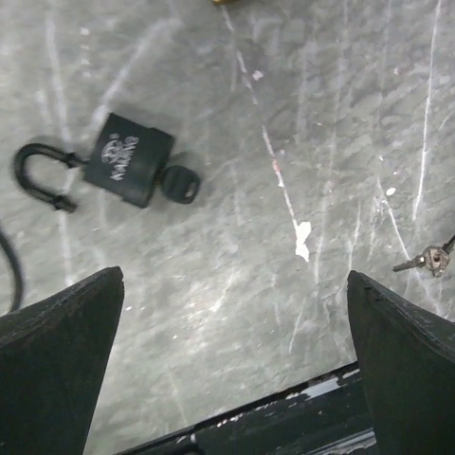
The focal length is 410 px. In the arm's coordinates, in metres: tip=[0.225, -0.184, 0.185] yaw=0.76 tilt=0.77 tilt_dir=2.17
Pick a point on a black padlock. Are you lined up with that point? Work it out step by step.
Black padlock: at (125, 166)
Where the gripper would land, going straight down: (210, 223)
Gap right in the picture ~ -0.061 m
Gap up in the picture ~ 0.044 m
Picture right, in the arm's axes = (cos(yaw), sin(yaw)) = (cos(0.76), sin(0.76)) = (0.725, 0.689)
Picture up, in the arm's axes = (-sin(yaw), cos(yaw)) = (-0.689, 0.725)
Move = gap right * picture right + gap up * picture up = -0.061 * (0.725, 0.689) + 0.044 * (-0.689, 0.725) = (-0.075, -0.010) m
New position = tip + move = (0.225, -0.184) + (-0.075, -0.010) = (0.150, -0.194) m
Distance to move = sqrt((-0.075)**2 + (-0.010)**2) = 0.076 m
Lined up (within 0.02 m)? 0.076 >= 0.02, so no
